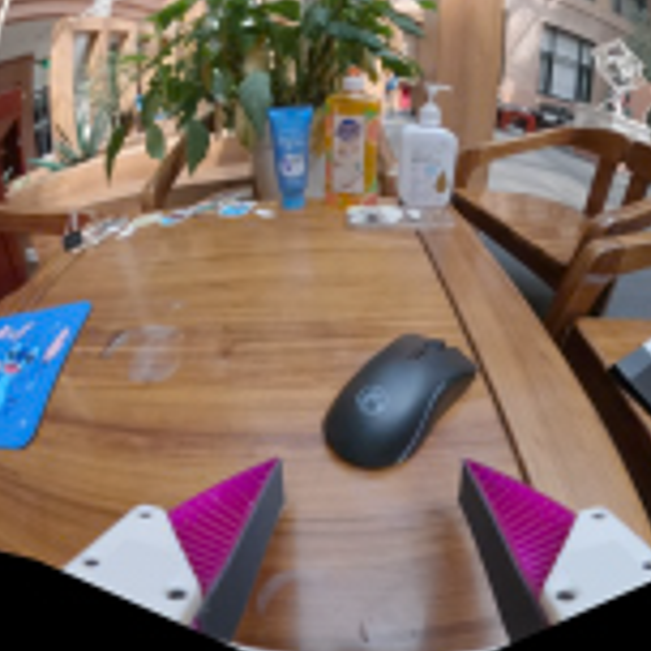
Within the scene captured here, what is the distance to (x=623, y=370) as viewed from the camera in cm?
44.8

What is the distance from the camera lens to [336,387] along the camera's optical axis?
0.270 metres

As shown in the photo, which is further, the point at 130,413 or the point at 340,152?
the point at 340,152

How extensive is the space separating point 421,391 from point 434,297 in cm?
15.8

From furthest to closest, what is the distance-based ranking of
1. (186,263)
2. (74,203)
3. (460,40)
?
(74,203)
(460,40)
(186,263)

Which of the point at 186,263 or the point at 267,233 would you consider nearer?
the point at 186,263

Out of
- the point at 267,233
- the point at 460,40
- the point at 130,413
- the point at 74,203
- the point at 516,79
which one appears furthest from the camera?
the point at 516,79

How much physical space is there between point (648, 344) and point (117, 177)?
2.478 m

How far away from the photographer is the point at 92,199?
1.638 m

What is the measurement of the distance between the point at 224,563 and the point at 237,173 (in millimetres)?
1741

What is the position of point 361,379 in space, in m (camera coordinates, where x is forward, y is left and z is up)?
(0.236, -0.023, -0.034)

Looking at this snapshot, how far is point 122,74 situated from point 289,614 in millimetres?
6706

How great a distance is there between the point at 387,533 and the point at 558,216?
4.036 ft

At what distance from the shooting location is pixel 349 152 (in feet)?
1.649

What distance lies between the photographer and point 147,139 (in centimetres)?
96.2

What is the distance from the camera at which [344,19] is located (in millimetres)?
701

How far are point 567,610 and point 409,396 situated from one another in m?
0.175

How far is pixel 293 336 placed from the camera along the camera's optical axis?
1.047ft

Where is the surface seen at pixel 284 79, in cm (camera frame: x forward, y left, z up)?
(86.1, 13.1, 67.1)

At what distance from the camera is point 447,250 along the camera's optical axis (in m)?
0.438

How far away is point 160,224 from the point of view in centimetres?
55.3

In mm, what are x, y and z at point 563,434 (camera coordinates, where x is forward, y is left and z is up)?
(217, -165, -78)

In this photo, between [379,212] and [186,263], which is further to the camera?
[379,212]
